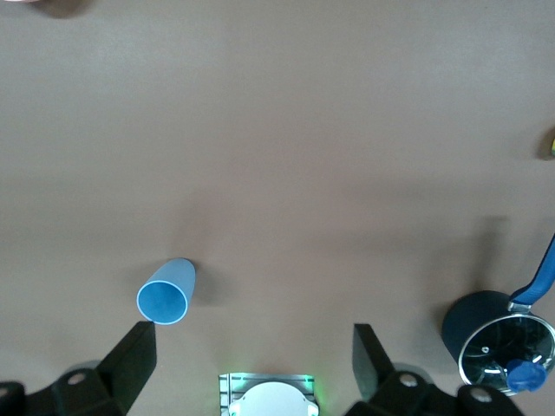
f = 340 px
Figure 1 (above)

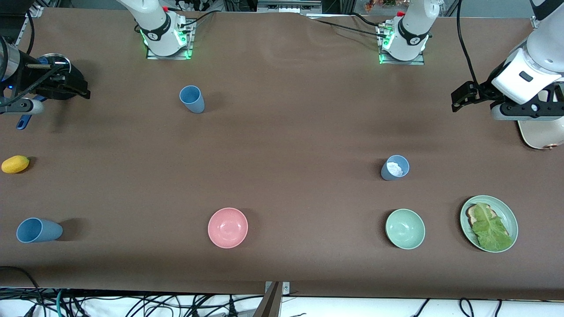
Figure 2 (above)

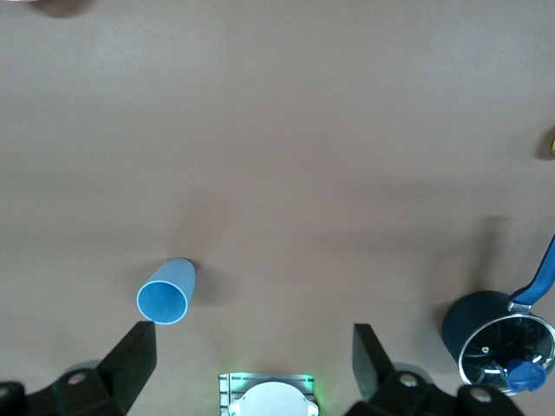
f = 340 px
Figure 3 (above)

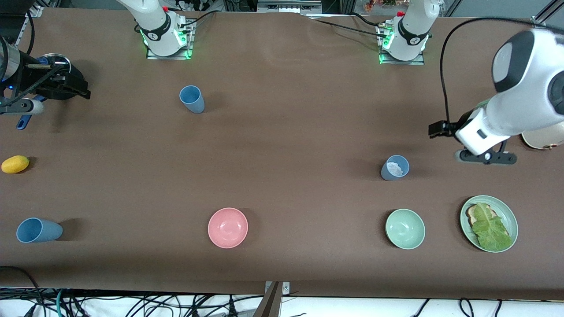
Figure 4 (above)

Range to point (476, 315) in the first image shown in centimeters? about 57.1 cm
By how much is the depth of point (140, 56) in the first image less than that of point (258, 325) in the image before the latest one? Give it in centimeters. 14.8 cm
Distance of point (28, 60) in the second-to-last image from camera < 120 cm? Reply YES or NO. YES
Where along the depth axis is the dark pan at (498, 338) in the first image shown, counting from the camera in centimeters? about 57.1 cm
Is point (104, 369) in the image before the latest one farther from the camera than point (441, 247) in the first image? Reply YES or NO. NO
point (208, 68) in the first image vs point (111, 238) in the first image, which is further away point (111, 238) in the first image
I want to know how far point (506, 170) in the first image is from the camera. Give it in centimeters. about 55.1 cm
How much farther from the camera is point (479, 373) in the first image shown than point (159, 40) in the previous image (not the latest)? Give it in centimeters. 9.4 cm
